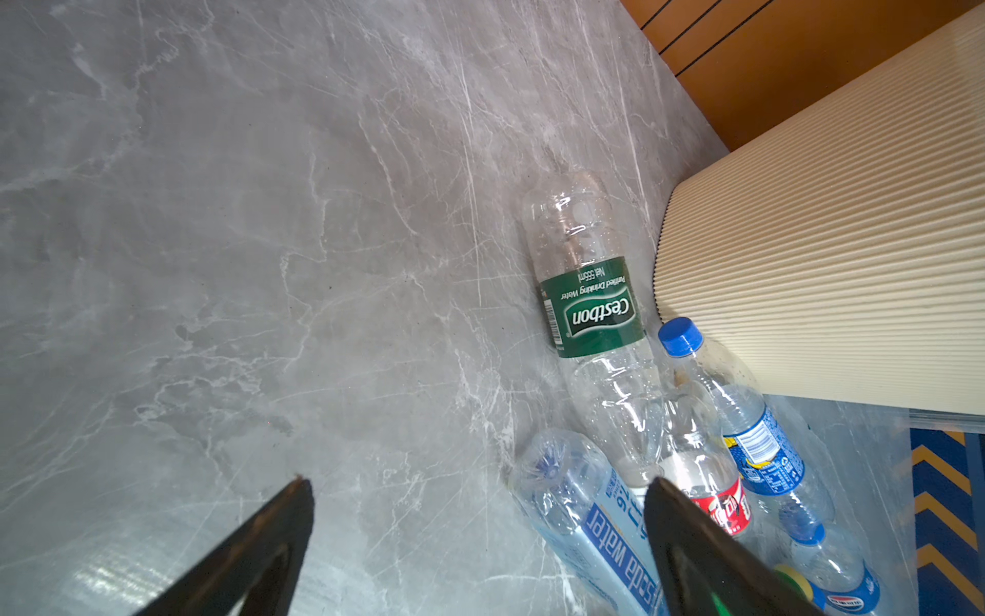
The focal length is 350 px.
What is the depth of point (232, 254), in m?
0.188
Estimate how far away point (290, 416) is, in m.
0.187
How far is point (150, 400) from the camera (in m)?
0.163
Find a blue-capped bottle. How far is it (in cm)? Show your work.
Location: (795, 499)
Opposite edges: (675, 319), (813, 530)
Size in the image = sqrt((813 - 675)^2 + (530 - 319)^2) = 252 px
Physical size ≈ 24.3 cm
Depth = focal length * physical size / size in the image = 350 * 24.3 / 252 = 33.8 cm
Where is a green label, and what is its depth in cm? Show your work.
Location: (590, 304)
Opposite edges: (549, 320), (633, 298)
Size in the image = sqrt((633 - 549)^2 + (320 - 298)^2) = 87 px
Physical size ≈ 6.0 cm
Depth = focal length * physical size / size in the image = 350 * 6.0 / 87 = 24.1 cm
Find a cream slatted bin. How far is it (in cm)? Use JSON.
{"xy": [822, 249], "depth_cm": 23.7}
